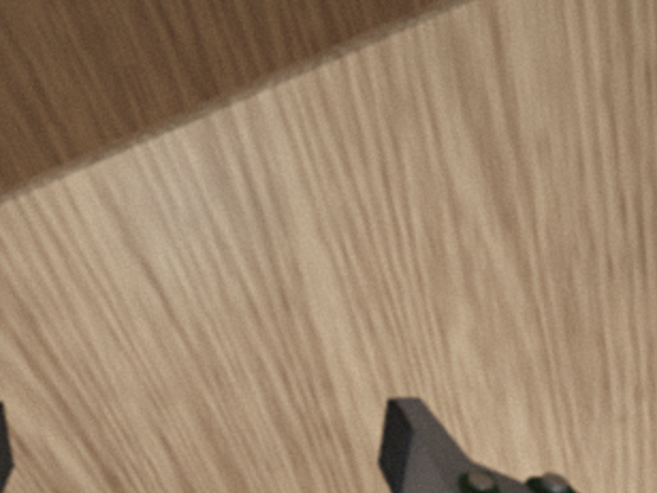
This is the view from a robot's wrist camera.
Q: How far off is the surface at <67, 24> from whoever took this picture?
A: It's about 72.5 centimeters away.
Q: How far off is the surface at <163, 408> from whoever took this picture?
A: It's about 22.3 centimeters away.
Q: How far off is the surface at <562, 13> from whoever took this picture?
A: It's about 21.0 centimeters away.
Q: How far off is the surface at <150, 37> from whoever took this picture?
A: It's about 75.3 centimeters away.
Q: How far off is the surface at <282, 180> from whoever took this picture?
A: It's about 20.6 centimeters away.
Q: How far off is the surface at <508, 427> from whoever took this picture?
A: It's about 25.9 centimeters away.
